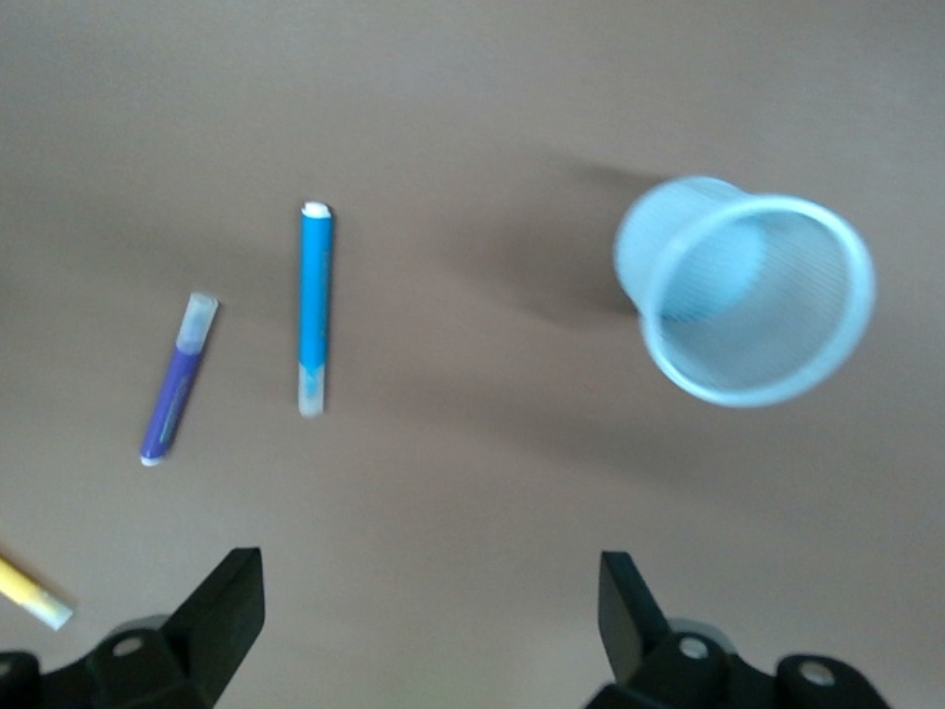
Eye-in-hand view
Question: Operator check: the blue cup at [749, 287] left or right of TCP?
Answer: Right

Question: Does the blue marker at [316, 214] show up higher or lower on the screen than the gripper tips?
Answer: Higher

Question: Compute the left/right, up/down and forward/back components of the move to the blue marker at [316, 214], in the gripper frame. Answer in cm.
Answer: Left: 7.4 cm; up: 11.9 cm; forward: 16.2 cm

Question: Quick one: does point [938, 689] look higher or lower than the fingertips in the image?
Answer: Lower

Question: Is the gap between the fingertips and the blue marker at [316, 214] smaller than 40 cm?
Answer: Yes

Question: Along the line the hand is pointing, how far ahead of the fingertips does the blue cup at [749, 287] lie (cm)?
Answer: 16.7 cm

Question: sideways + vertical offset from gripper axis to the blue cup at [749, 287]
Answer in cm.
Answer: Right: 16.7 cm; up: 8.0 cm

